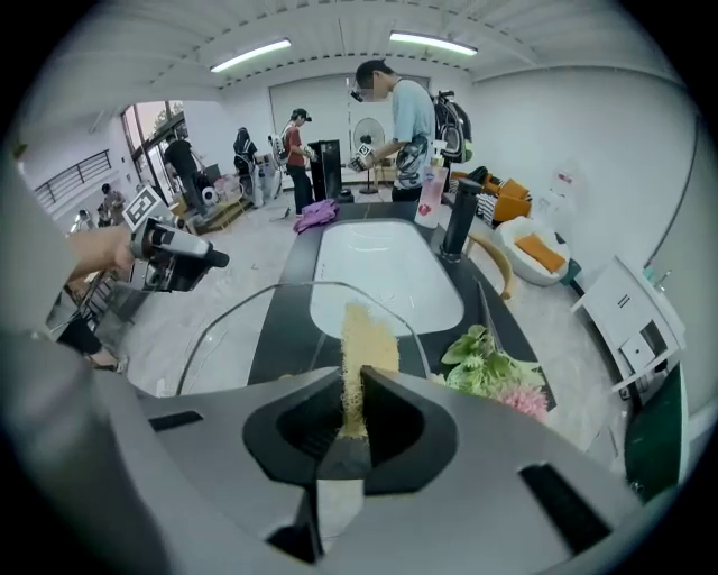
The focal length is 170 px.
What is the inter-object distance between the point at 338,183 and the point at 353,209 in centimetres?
225.4

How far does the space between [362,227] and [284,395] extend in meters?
0.543

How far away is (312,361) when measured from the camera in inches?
9.13

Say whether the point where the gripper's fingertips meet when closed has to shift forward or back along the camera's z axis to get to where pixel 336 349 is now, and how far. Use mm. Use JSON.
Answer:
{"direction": "forward", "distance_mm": 139}

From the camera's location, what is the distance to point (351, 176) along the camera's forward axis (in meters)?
3.805

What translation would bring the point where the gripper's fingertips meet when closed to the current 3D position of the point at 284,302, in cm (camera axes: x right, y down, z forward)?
(-14.0, -2.0, 20.6)

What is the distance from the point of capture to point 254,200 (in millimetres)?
3057

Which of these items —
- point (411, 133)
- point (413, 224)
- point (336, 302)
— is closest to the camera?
point (336, 302)

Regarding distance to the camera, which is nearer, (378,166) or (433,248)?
(433,248)

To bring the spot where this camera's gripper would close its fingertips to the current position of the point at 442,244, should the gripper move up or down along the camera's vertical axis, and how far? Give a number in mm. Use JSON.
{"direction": "up", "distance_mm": 164}

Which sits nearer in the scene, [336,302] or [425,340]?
[425,340]

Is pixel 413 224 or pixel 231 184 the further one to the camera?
pixel 231 184

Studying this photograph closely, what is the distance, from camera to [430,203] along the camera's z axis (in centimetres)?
46.3

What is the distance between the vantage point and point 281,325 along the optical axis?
10.88 inches

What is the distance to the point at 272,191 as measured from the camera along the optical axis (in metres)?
3.305

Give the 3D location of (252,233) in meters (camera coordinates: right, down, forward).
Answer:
(-1.646, -0.808, 2.292)

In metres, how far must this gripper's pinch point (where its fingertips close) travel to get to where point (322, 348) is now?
0.155

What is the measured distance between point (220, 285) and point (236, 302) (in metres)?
0.415

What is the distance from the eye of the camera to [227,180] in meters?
3.019

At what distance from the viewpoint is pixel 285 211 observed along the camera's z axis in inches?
111.24

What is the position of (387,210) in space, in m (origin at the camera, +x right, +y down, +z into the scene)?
(0.108, -0.294, 0.627)

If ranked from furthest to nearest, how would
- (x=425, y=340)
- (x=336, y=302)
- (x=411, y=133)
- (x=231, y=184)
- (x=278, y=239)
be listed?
(x=231, y=184) > (x=278, y=239) > (x=411, y=133) > (x=336, y=302) > (x=425, y=340)

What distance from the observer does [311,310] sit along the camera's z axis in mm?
301

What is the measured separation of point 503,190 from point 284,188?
15.284 ft

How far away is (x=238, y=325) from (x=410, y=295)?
1440 millimetres

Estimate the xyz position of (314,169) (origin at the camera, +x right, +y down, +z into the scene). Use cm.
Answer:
(-75.8, -195.1, 245.8)

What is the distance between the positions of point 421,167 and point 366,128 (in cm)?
273.0
